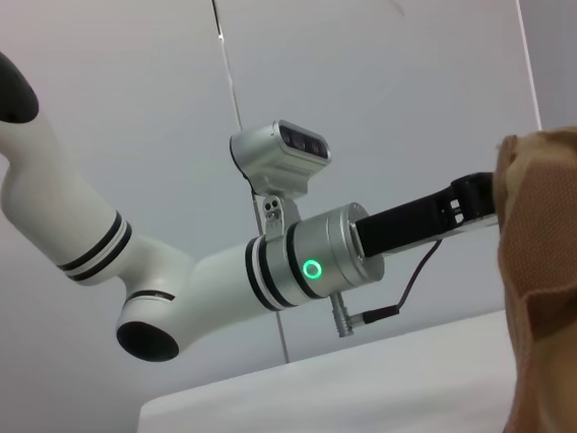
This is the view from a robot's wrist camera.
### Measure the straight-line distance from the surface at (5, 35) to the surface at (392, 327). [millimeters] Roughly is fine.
approximately 646 millimeters

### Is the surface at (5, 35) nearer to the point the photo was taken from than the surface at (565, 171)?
no

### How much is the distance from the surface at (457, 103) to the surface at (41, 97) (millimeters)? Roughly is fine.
approximately 560 millimeters

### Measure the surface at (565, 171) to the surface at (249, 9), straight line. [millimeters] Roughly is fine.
approximately 589 millimeters

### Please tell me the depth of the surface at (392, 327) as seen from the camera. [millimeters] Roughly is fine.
approximately 885 millimeters

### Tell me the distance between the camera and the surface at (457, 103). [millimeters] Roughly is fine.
approximately 873 millimeters

